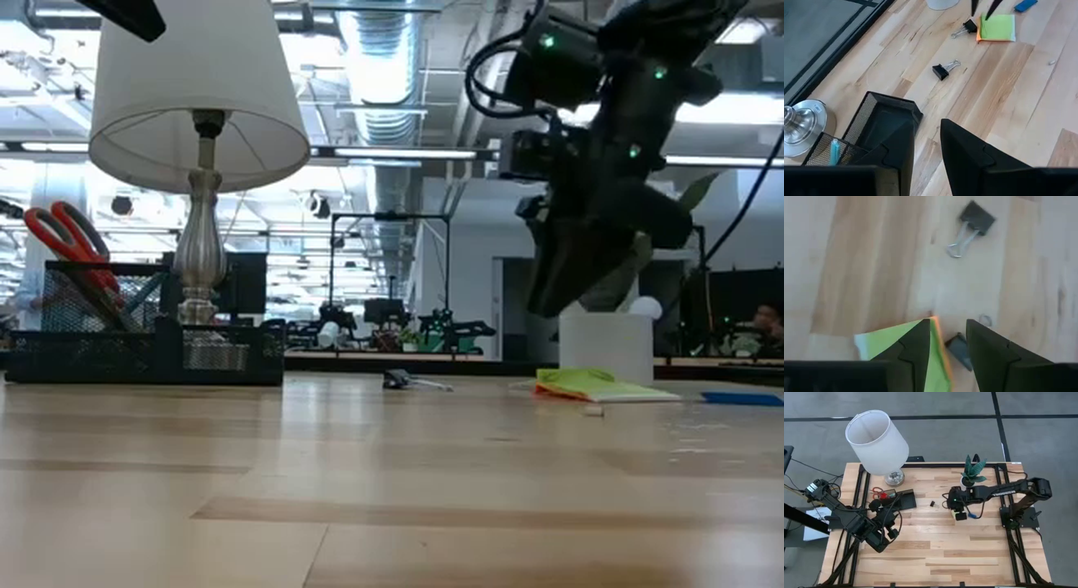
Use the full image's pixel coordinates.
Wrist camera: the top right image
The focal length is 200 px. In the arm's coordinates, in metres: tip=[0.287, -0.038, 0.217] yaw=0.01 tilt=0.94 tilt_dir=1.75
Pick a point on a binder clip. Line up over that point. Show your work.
Binder clip: pixel (944, 69)
Spot straight below the gripper: (952, 188)
Offset right in the picture ≈ 0.009 m (measured parallel to the ground, though from here the point appears left of the landing spot)
Offset up in the picture ≈ 0.222 m
Picture right, in the arm's axes = (cos(yaw), sin(yaw)) = (cos(0.01), sin(0.01)) = (1.000, 0.010)
Picture up, in the arm's axes = (-sin(yaw), cos(yaw)) = (-0.010, 1.000)
Move = offset right · picture right + offset up · picture up = 0.009 · (1.000, 0.010) + 0.222 · (-0.010, 1.000) = (0.007, 0.222) m
Goal = tip + move = (0.287, -0.038) + (0.007, 0.222) = (0.294, 0.184) m
Distance to move = √(0.007² + 0.222²) = 0.222 m
Lined up to begin with (within 0.02 m)? 0.222 ≥ 0.02, so no
